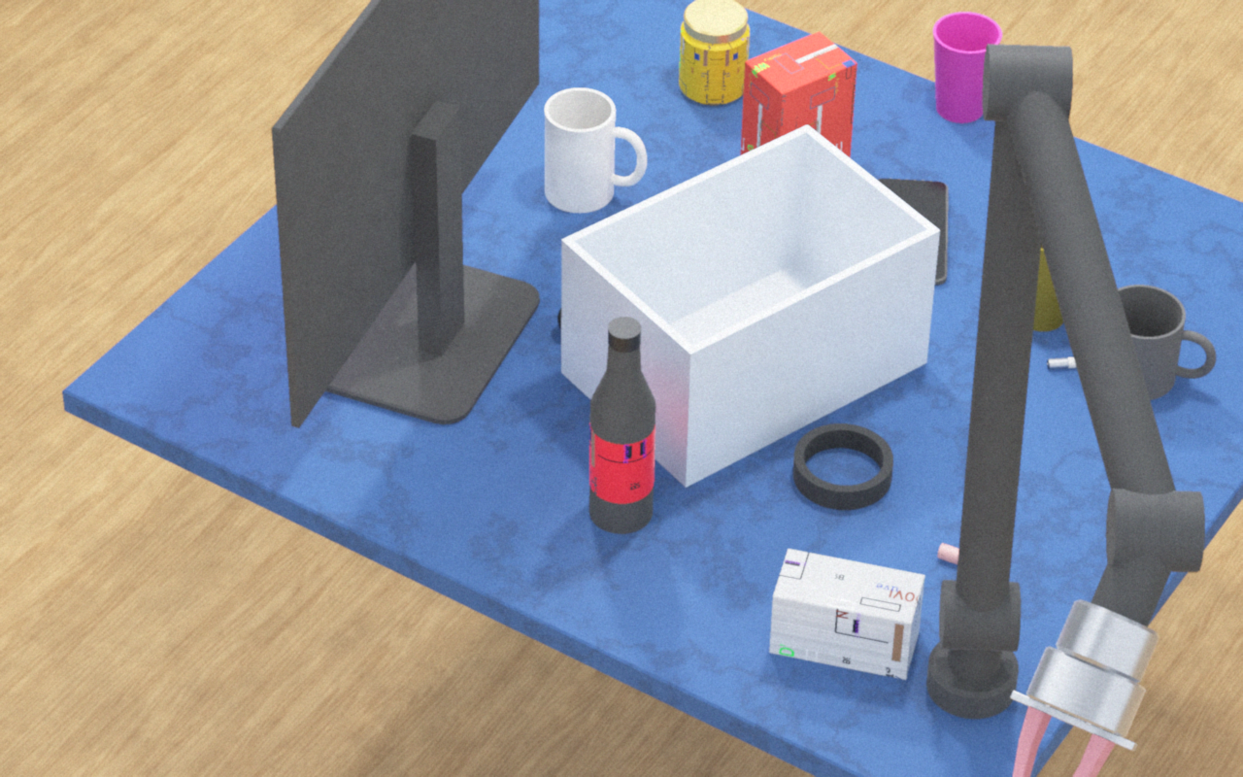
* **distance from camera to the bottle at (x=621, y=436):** 3.18 m
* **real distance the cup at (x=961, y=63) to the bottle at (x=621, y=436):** 0.71 m
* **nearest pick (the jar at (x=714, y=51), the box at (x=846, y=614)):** the box
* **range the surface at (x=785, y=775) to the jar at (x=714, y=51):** 0.81 m
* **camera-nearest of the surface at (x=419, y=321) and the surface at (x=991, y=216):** the surface at (x=991, y=216)
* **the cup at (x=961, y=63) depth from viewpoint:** 3.67 m
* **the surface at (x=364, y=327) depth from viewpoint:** 3.28 m
